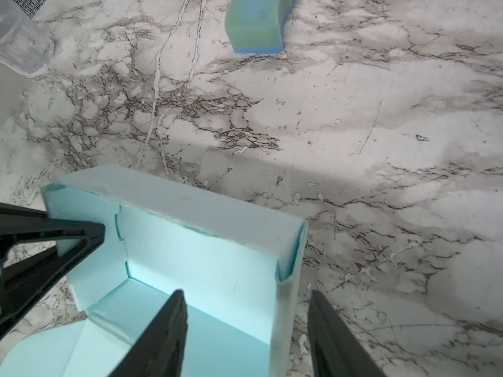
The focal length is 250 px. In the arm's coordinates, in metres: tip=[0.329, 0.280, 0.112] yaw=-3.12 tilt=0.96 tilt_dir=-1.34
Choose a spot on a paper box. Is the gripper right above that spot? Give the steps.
Paper box: pixel (240, 299)
Where the gripper would land: (283, 300)
Gap right in the image ≈ -0.027 m
Gap up in the image ≈ 0.001 m
Image right, in the arm's axes = (cos(yaw), sin(yaw)) = (cos(-3.12), sin(-3.12)) = (-1.000, -0.022)
Image up, in the arm's axes = (-sin(yaw), cos(yaw)) = (0.022, -1.000)
Move = gap right × image right + gap up × image up = -0.027 × (-1.000, -0.022) + 0.001 × (0.022, -1.000) = (0.027, 0.000) m
Goal = tip + move = (0.329, 0.280) + (0.027, 0.000) = (0.356, 0.280) m
Distance to move = √(0.027² + 0.000²) = 0.027 m
Lined up (within 0.02 m)? 0.027 ≥ 0.02, so no
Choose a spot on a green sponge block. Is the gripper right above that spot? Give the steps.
Green sponge block: pixel (262, 2)
Where the gripper would land: (283, 300)
Gap right in the image ≈ 0.002 m
Gap up in the image ≈ 0.258 m
Image right, in the arm's axes = (cos(yaw), sin(yaw)) = (cos(-3.12), sin(-3.12)) = (-1.000, -0.022)
Image up, in the arm's axes = (-sin(yaw), cos(yaw)) = (0.022, -1.000)
Move = gap right × image right + gap up × image up = 0.002 × (-1.000, -0.022) + 0.258 × (0.022, -1.000) = (0.004, -0.258) m
Goal = tip + move = (0.329, 0.280) + (0.004, -0.258) = (0.333, 0.022) m
Distance to move = √(0.004² + (-0.258)²) = 0.258 m
Lined up (within 0.02 m)? 0.258 ≥ 0.02, so no
